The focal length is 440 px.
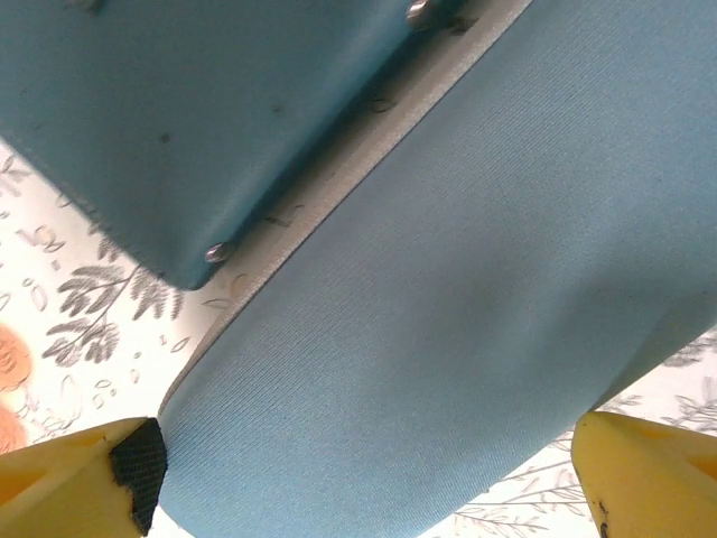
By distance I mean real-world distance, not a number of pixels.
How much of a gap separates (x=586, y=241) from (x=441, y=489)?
62 millimetres

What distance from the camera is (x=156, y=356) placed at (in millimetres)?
146

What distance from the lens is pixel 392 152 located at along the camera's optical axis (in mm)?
82

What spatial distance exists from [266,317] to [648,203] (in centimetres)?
7.7

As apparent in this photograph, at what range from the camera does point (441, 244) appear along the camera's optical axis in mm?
85

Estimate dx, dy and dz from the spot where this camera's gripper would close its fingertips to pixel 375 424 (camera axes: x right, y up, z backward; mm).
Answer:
(2, 2, 0)

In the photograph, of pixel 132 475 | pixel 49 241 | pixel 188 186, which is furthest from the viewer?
pixel 49 241

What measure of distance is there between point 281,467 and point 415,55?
0.325 feet

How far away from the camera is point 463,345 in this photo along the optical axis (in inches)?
3.53

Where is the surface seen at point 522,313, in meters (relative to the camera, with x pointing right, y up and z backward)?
(0.032, -0.009, -0.088)

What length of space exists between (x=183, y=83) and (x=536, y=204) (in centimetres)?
8.0

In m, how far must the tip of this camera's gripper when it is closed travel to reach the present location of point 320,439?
0.010

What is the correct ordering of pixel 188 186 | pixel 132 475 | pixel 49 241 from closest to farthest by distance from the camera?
pixel 132 475, pixel 188 186, pixel 49 241

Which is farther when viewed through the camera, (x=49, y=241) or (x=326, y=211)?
(x=49, y=241)

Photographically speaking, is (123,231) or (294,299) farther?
(123,231)

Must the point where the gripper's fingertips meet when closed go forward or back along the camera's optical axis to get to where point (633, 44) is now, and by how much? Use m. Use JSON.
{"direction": "back", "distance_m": 0.018}

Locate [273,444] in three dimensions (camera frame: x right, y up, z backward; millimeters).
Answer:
(-19, -38, -94)

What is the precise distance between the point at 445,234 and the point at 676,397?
0.311 ft

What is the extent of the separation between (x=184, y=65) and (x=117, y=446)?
3.11 inches

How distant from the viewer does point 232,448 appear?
0.094 m

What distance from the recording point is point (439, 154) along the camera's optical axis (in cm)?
8.0

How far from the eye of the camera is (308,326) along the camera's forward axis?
0.088 m

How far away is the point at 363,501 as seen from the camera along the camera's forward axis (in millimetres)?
99

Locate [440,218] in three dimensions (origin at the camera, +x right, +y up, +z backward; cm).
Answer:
(1.5, 1.0, -8.4)

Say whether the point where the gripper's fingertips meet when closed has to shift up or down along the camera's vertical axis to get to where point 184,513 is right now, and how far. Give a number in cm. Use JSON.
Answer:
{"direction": "down", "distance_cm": 2.0}

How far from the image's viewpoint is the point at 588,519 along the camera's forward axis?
5.70 inches
